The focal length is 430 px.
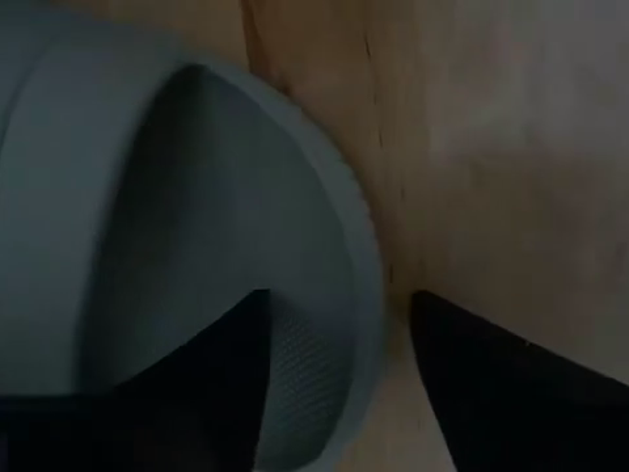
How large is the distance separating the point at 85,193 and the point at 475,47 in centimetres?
9.4

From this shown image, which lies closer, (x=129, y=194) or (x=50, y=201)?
(x=50, y=201)

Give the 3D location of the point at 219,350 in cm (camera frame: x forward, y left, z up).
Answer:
(7.1, 1.6, -1.9)

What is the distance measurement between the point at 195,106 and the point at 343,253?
5.2cm

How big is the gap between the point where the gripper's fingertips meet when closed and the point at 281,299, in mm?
17

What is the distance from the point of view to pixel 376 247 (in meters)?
0.106

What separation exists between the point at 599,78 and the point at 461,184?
0.037 m

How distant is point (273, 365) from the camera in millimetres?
115

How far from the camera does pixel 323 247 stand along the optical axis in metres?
0.109

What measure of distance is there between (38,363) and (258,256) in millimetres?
56

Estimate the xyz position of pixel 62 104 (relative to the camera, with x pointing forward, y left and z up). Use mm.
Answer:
(87, 53, 27)

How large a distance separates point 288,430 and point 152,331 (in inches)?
1.82

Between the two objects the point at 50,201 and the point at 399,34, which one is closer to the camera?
the point at 50,201

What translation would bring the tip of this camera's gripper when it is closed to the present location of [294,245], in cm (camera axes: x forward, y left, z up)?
(0.1, 1.3, 1.8)

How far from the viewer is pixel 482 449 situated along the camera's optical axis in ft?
0.240

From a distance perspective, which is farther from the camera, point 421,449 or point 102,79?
point 421,449

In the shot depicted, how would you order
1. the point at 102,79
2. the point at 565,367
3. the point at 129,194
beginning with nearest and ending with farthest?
the point at 565,367
the point at 102,79
the point at 129,194

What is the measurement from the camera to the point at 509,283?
0.340ft

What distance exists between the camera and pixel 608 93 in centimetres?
9.5

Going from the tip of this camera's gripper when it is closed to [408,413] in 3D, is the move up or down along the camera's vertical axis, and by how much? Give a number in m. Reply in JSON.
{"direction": "down", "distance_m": 0.028}

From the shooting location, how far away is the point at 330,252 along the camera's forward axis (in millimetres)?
108

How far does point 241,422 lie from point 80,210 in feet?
0.175

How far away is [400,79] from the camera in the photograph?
108 millimetres

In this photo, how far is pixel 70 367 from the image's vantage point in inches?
3.56

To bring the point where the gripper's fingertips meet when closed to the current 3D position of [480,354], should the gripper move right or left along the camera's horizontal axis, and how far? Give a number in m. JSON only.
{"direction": "right", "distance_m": 0.021}

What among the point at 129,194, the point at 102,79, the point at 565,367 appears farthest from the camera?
the point at 129,194

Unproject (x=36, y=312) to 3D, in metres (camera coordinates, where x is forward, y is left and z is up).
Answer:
(0.088, 0.059, -0.016)
